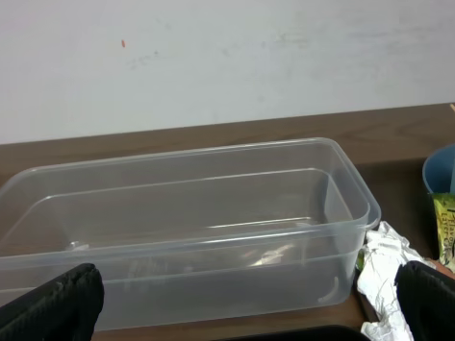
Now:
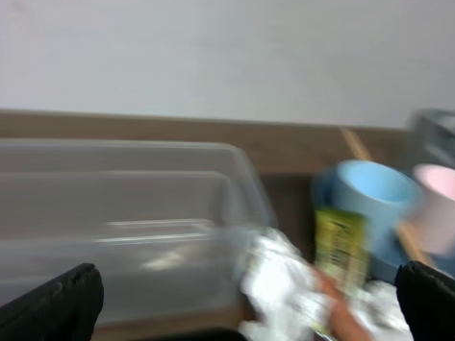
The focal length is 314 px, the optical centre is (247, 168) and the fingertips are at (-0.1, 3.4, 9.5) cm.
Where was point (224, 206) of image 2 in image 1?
[325, 201]
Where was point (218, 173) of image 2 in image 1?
[314, 168]
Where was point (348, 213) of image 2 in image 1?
out of view
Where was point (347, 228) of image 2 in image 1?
out of view
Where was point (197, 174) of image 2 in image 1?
[293, 171]
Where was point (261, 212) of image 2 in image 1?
[366, 205]
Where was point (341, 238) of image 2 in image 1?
out of view
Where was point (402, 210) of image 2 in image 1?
out of view
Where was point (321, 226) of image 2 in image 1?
[441, 216]
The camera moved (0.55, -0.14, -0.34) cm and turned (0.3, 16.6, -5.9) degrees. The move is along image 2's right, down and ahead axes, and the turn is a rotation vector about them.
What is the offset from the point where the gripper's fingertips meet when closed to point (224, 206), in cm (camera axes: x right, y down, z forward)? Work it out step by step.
In image 1: (325, 201)
Lens distortion: small
With the camera's turn undone = (325, 201) rotated by (-0.3, -16.6, 5.9) degrees = (229, 205)
Shift in x = 229 − 224 = 5 px, too small to triangulate
Depth by eye ≈ 33.0 cm
Right of the camera = (x − centre x) × depth ÷ focal length = (224 − 247) × 33.0 ÷ 314 = -2.4 cm
Down from the camera = (y − centre y) × depth ÷ focal length = (206 − 168) × 33.0 ÷ 314 = 4.0 cm
From the fingertips = (right, down, depth) − fingertips = (-2.4, 4.0, 33.0) − (-0.1, 3.4, 9.5) = (-2.3, 0.6, 23.5) cm
Would closing now pinch that exact spot? no
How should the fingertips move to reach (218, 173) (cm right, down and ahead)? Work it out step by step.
In image 1: (314, 168)
Lens distortion: small
With the camera's turn undone = (314, 168) rotated by (-0.3, -16.6, 5.9) degrees = (222, 172)
Shift in x = 222 − 218 = 4 px, too small to triangulate
Depth by eye ≈ 32.9 cm
Right of the camera = (x − centre x) × depth ÷ focal length = (218 − 247) × 32.9 ÷ 314 = -3.0 cm
Down from the camera = (y − centre y) × depth ÷ focal length = (173 − 168) × 32.9 ÷ 314 = 0.5 cm
From the fingertips = (right, down, depth) − fingertips = (-3.0, 0.5, 32.9) − (-0.1, 3.4, 9.5) = (-2.9, -2.9, 23.4) cm
Would closing now pinch that exact spot? no
